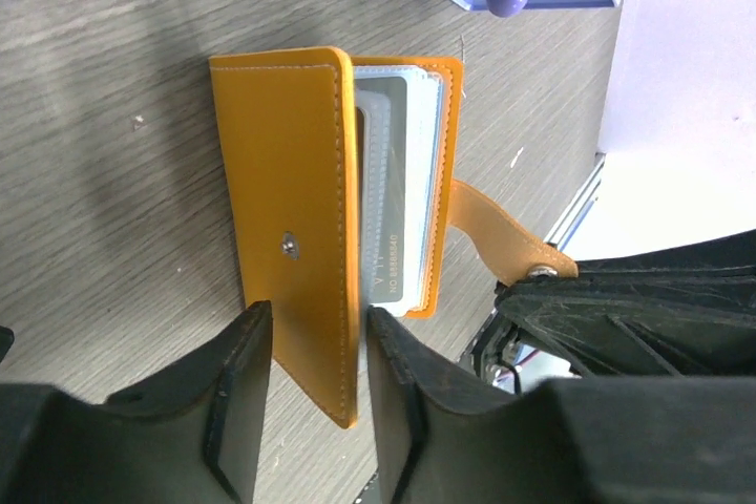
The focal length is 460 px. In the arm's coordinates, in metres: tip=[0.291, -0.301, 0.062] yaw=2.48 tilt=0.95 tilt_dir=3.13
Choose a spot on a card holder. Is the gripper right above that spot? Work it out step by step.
Card holder: at (286, 97)
Going straight down, the gripper lands at: (246, 280)
Gap right in the picture ≈ -0.012 m (measured parallel to the ground, though from here the point appears right of the landing spot)
Gap up in the picture ≈ 0.066 m
Picture right, in the arm's axes = (cos(yaw), sin(yaw)) = (cos(2.48), sin(2.48)) = (-0.789, 0.614)
Picture up, in the arm's axes = (-sin(yaw), cos(yaw)) = (-0.614, -0.789)
Move = gap right * picture right + gap up * picture up = -0.012 * (-0.789, 0.614) + 0.066 * (-0.614, -0.789) = (-0.031, -0.059) m
Target = tip + move = (0.291, -0.301) + (-0.031, -0.059) = (0.260, -0.360) m
Distance to move = sqrt((-0.031)^2 + (-0.059)^2) = 0.067 m
Lined up (within 0.02 m)? 0.067 >= 0.02, so no
